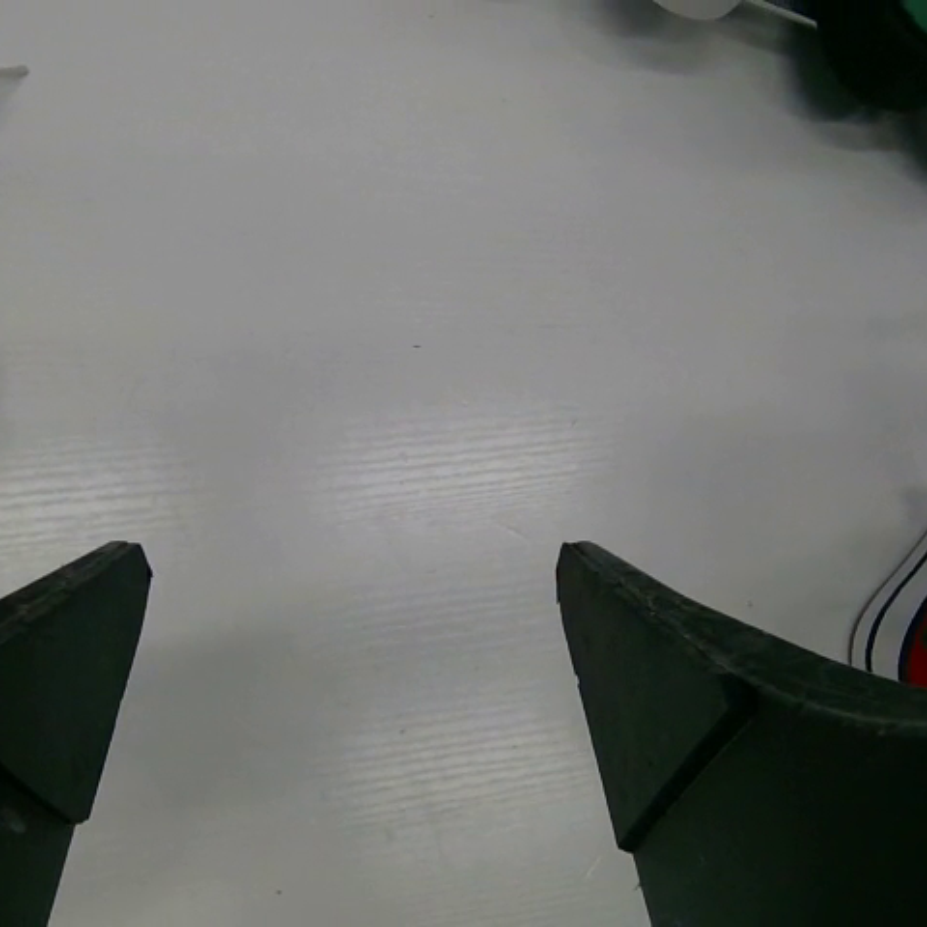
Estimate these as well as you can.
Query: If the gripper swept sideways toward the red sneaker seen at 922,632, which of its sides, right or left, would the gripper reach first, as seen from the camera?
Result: left
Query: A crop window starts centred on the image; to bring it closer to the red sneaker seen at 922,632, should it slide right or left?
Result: right
